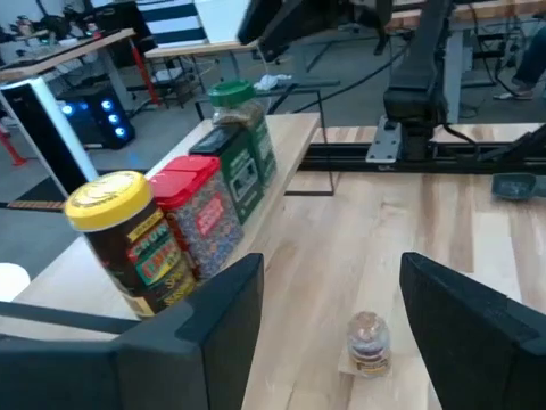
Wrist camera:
A string stretched from the spot at (394, 382) to the spot at (43, 201) would measure 3119 mm.
Of the two, the spot at (515, 158) and the spot at (43, 201), the one nearest the camera is the spot at (515, 158).
As the crow flies, the spot at (515, 158) to the spot at (294, 25) is 427 mm.
Of the spot at (292, 345) and the spot at (302, 206), the lower depth value goes to the spot at (292, 345).
